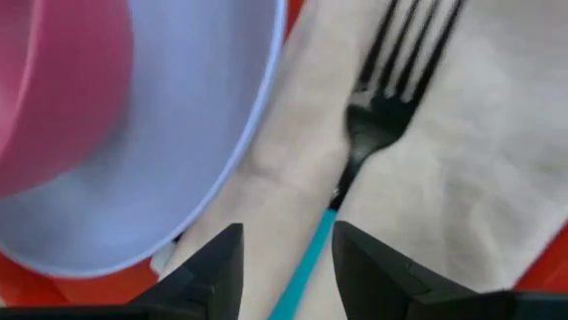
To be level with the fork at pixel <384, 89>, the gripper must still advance 1.5 in.
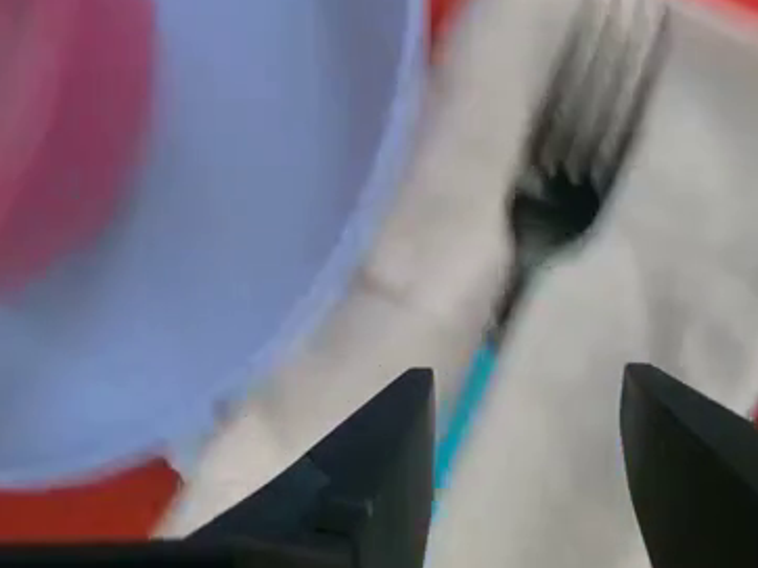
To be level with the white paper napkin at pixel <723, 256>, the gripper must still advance 2.5 in.
